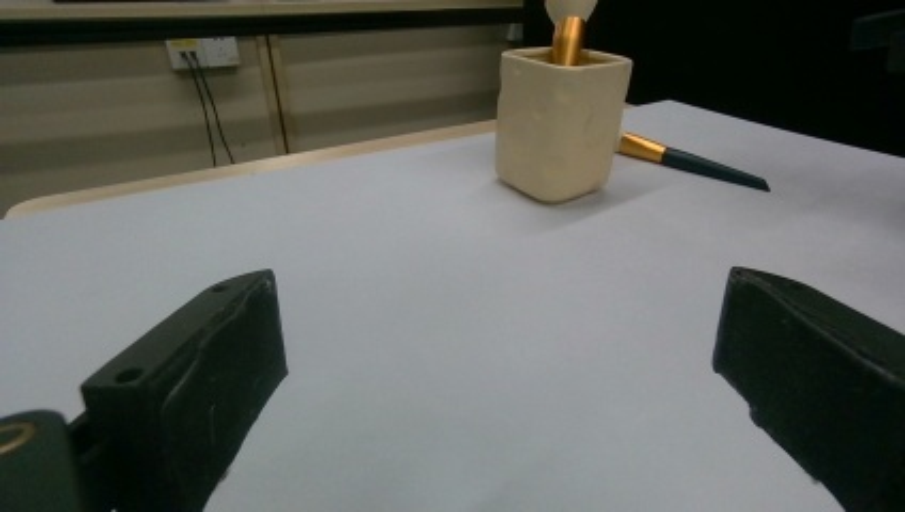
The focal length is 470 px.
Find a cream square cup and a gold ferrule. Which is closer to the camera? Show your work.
Cream square cup: at (560, 105), depth ≈ 33.3 cm
Gold ferrule: at (637, 146), depth ≈ 47.4 cm
Compare the depths: 33.3 < 47.4
Closer: cream square cup
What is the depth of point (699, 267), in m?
0.309
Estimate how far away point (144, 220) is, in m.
0.348
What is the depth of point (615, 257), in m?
0.317
